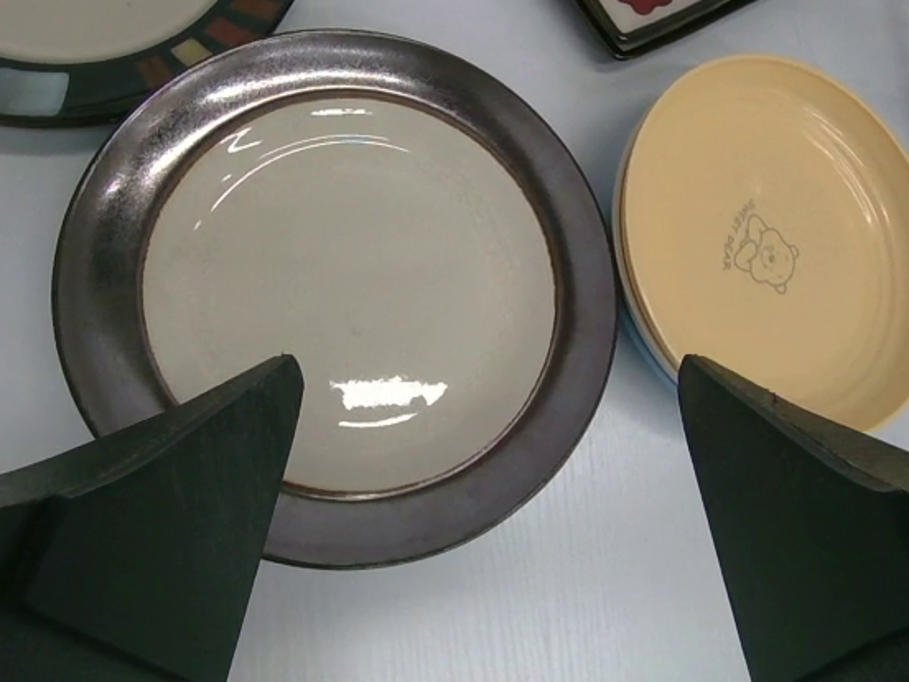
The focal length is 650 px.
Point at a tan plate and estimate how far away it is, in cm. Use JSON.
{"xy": [781, 238], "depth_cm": 34.3}
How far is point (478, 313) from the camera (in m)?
0.291
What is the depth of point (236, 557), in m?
0.113
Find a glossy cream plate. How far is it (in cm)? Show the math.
Position in the image: (349, 236)
Edge pixels: (190, 170), (518, 412)
Apparent size = sqrt((518 - 190)^2 + (412 - 170)^2) = 408 px
Actual size: about 17.0 cm
Distance from the camera = focal length * actual size / apparent size = 650 * 17.0 / 408 = 27.1 cm
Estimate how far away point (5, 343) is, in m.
0.258
